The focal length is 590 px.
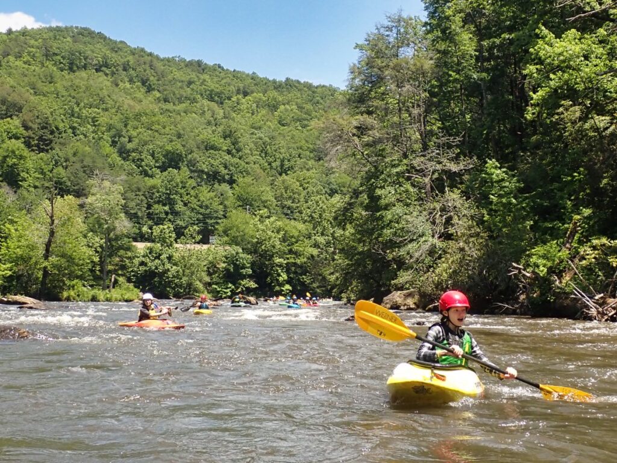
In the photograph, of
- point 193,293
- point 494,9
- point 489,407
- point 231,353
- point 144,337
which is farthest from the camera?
point 193,293

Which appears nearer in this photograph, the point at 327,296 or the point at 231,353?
the point at 231,353

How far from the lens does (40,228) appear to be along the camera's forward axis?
36125mm

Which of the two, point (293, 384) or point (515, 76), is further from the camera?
point (515, 76)

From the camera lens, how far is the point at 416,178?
2498cm

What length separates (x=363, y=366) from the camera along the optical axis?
823cm

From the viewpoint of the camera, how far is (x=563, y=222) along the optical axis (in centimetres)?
1834

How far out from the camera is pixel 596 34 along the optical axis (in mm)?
17641

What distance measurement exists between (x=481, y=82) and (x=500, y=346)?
1616 centimetres

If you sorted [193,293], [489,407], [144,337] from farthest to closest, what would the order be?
[193,293] > [144,337] > [489,407]

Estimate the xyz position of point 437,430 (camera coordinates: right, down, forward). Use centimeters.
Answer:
(103, 159, 471)

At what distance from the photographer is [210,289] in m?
50.8

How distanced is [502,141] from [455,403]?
778 inches

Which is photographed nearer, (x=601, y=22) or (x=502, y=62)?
(x=601, y=22)

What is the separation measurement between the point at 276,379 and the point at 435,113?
21726 millimetres

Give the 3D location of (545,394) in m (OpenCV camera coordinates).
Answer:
(2.39, 1.64, 5.93)

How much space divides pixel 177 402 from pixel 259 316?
14898mm

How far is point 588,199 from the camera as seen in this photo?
17062mm

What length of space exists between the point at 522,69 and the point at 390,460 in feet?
70.2

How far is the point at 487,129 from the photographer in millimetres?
23188

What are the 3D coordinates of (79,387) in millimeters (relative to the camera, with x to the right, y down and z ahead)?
(-2427, 1649, 6238)

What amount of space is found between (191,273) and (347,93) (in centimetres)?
2436

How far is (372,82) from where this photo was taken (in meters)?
27.3
